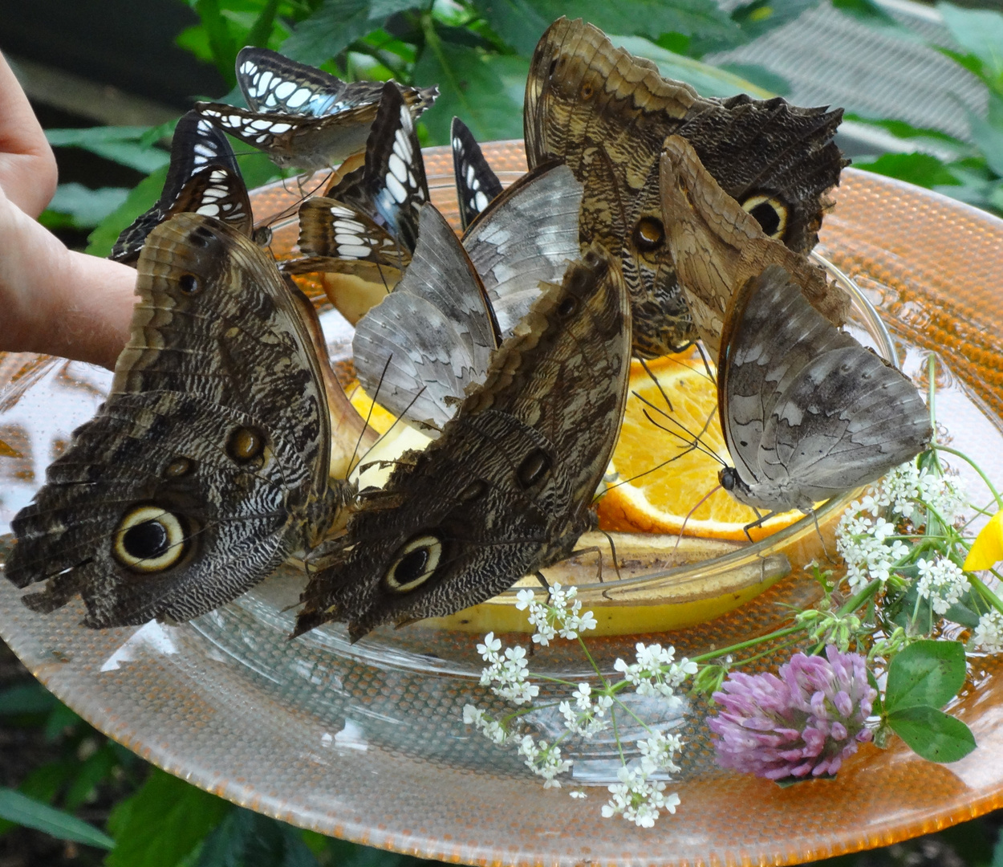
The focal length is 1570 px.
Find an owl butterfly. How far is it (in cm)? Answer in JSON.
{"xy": [493, 469], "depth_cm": 29.3}
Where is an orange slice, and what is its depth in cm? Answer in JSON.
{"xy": [675, 461], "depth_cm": 36.5}
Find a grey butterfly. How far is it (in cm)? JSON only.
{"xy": [466, 296], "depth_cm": 32.8}
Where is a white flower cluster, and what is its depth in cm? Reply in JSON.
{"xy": [917, 494], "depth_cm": 30.9}
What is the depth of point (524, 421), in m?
0.288
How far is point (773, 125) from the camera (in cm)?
35.5
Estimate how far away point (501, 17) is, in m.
0.436
